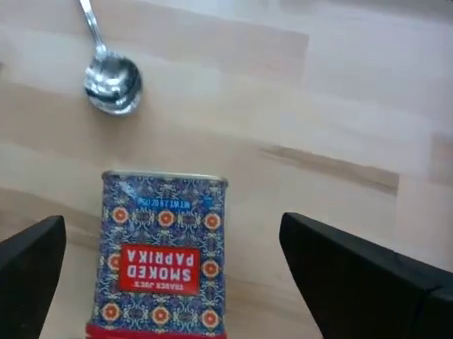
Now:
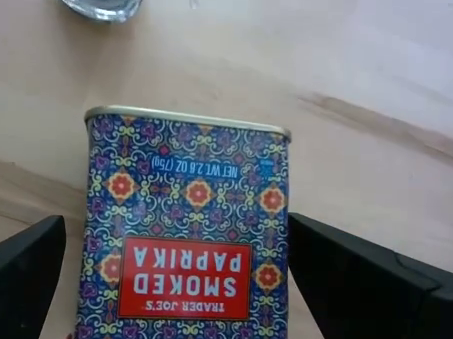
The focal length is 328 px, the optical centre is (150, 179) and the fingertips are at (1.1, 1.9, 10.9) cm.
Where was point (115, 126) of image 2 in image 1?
[116, 181]
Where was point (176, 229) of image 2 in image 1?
[152, 240]
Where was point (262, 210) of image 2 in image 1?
[206, 227]
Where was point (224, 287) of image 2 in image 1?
[183, 275]
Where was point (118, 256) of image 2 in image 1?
[118, 255]
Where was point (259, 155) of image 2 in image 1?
[203, 194]
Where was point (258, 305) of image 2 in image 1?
[205, 286]
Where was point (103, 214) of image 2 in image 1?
[110, 231]
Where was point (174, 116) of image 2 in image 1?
[149, 174]
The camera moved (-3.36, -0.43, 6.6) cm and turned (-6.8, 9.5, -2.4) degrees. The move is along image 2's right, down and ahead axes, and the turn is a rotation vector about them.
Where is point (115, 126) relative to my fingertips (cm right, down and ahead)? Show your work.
Same point in image 1: (116, 181)
Lens distortion: small
Corrected for the turn = (116, 181) rotated by (6.8, -9.5, 2.4) degrees = (60, 139)
Parallax in x = 60 - 115 = -55 px
Pixels from centre = 60 - 150 = -90 px
Depth = (focal length × move right - pixels from centre × move ahead) / parallax = (328 × (-3.36) - (-90) × 6.6) / (-55) = (-1102.08 - (-594)) / (-55) = -508.08 / (-55) = 9.2 cm
Right of the camera = (x - centre x) × depth / focal length = (115 - 150) × 9.2 / 328 = -1.0 cm
Down from the camera = (y - centre y) × depth / focal length = (126 - 179) × 9.2 / 328 = -1.5 cm
From the fingertips = (right, down, depth) - fingertips = (-1.0, -1.5, 9.2) - (1.1, 1.9, 10.9) = (-2.1, -3.4, -1.7) cm
Would closing now pinch that exact spot? no
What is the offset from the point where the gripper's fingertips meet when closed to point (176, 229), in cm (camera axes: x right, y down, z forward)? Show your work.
Same point in image 1: (152, 240)
Lens distortion: small
Corrected for the turn = (152, 240) rotated by (6.8, -9.5, 2.4) degrees = (96, 200)
Parallax in x = 96 - 176 = -80 px
Pixels from centre = 96 - 150 = -54 px
Depth = (focal length × move right - pixels from centre × move ahead) / parallax = (328 × (-3.36) - (-54) × 6.6) / (-80) = (-1102.08 - (-356.4)) / (-80) = -745.68 / (-80) = 9.3 cm
Right of the camera = (x - centre x) × depth / focal length = (176 - 150) × 9.3 / 328 = 0.7 cm
Down from the camera = (y - centre y) × depth / focal length = (229 - 179) × 9.3 / 328 = 1.4 cm
From the fingertips = (right, down, depth) - fingertips = (0.7, 1.4, 9.3) - (1.1, 1.9, 10.9) = (-0.4, -0.5, -1.6) cm
Would closing now pinch that exact spot? yes
